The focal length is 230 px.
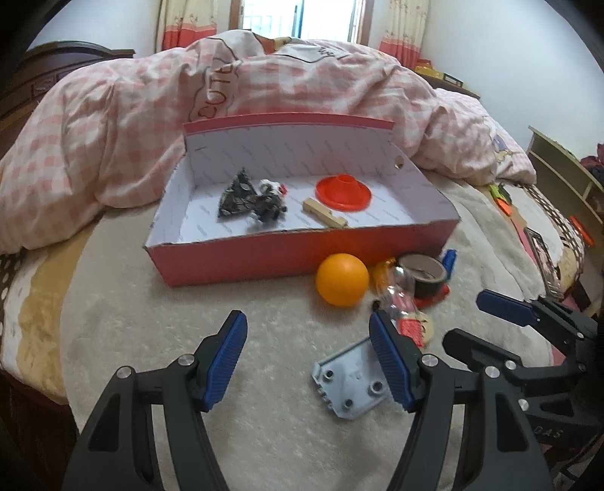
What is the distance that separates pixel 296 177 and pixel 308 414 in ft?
0.90

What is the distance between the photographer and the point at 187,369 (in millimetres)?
67

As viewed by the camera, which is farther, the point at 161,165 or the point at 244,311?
the point at 161,165

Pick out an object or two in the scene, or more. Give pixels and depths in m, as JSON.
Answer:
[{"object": "grey plate", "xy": [347, 389], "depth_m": 0.128}, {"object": "cream blanket", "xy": [189, 340], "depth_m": 0.146}]

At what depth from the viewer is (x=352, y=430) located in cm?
11.3

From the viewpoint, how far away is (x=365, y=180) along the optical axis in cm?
31.1

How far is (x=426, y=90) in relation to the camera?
299 millimetres

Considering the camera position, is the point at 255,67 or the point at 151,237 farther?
the point at 255,67

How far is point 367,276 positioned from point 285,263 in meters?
0.06

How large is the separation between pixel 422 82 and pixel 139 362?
0.53 m

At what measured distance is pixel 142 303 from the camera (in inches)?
6.21

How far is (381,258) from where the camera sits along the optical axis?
0.20m

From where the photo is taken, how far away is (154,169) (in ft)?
0.76

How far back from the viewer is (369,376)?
0.14m

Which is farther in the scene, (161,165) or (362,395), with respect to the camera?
(161,165)

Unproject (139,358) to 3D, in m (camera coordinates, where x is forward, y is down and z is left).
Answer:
(0.126, 0.079, 0.126)

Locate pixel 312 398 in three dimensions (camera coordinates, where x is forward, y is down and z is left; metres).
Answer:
(0.128, 0.093, -0.004)

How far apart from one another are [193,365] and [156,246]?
0.355ft
